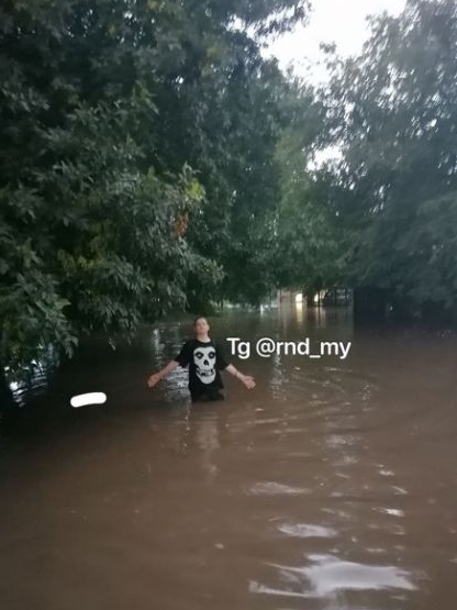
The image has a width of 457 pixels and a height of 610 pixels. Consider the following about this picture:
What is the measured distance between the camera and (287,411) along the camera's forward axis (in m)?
8.29

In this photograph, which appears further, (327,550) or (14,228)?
(14,228)

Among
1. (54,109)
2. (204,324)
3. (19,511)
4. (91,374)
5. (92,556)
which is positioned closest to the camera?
(92,556)

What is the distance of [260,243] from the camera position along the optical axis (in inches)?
666

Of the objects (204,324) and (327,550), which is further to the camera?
(204,324)

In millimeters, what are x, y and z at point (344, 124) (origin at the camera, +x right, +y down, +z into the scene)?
(4405, -6850, 22860)

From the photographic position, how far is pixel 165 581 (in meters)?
3.58

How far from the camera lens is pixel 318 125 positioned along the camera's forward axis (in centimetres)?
2306

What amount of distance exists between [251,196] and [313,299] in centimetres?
3883

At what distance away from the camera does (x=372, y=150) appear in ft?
69.4

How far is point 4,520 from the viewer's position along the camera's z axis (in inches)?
180

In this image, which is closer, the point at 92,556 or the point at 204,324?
the point at 92,556

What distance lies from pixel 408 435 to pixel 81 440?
380 centimetres

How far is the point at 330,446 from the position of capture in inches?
254

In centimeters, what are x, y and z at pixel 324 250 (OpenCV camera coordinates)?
(339, -194, 2111)

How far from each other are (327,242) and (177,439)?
15.3 m

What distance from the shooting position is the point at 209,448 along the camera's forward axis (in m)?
6.46

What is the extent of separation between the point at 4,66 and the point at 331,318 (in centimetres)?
2954

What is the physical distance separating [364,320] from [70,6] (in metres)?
22.2

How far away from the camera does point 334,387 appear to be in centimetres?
1015

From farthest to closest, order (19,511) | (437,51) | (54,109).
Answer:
(437,51) > (54,109) > (19,511)

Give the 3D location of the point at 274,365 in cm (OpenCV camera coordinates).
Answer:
(102, 136, 1337)

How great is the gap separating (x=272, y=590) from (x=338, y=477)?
211 cm
